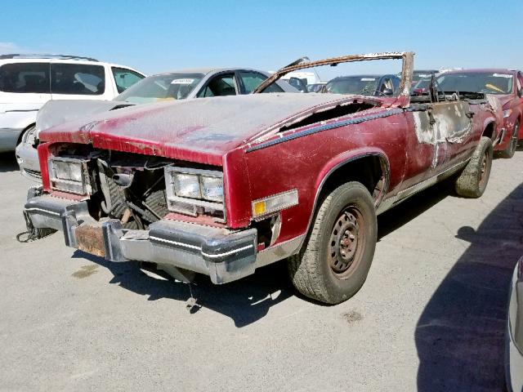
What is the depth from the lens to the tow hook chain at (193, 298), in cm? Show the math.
Opposite edges: (187, 284), (197, 311)
Real size parallel to the image plane ≈ 19.1 cm
Size in the image = √((197 − 187)² + (311 − 284)²) = 29 px
Focal length ≈ 440 px
Depth = focal length × real size ÷ size in the image = 440 × 19.1 ÷ 29 = 289.8 cm
